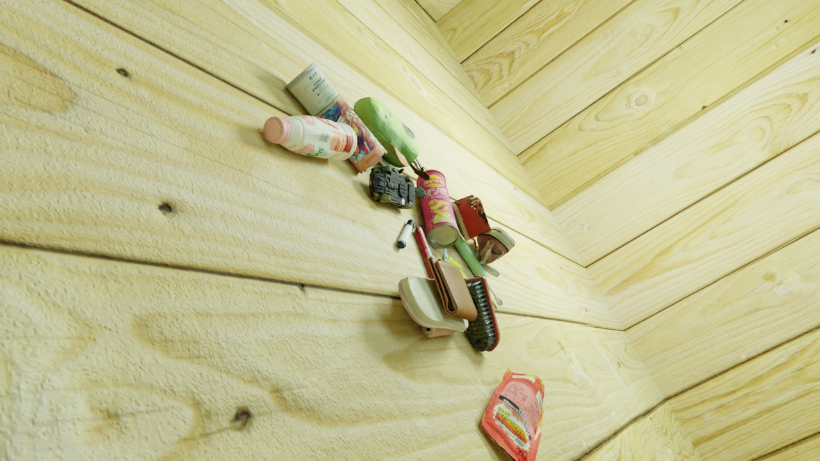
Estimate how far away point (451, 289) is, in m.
0.980
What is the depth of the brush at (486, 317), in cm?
113.3
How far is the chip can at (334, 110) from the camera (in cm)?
111.1
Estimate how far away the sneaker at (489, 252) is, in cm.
144.6
